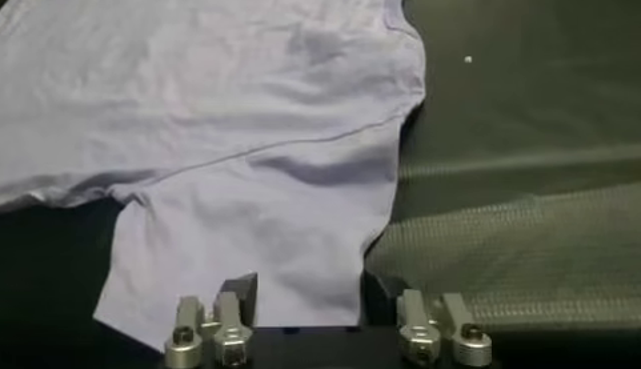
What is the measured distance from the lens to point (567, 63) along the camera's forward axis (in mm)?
313

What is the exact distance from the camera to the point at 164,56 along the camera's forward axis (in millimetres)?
408

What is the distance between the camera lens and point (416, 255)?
0.244 m

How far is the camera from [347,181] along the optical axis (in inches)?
10.99

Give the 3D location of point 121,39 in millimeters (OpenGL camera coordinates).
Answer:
(-209, 153, -447)

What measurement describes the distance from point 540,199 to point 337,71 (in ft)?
0.554

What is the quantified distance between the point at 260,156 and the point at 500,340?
17.7cm

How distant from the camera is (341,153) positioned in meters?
0.282

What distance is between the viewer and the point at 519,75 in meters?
0.315

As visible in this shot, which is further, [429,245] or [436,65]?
[436,65]

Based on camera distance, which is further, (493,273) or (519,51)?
(519,51)

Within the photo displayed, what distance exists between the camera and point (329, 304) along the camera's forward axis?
0.233 m

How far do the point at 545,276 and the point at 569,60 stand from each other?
0.171 metres

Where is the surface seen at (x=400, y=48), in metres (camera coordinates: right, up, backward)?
(0.061, 0.104, -0.341)

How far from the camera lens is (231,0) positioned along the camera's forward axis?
0.452m

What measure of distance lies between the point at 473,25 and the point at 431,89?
0.268 ft

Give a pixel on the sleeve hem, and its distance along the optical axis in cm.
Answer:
[145, 329], 24.0 cm
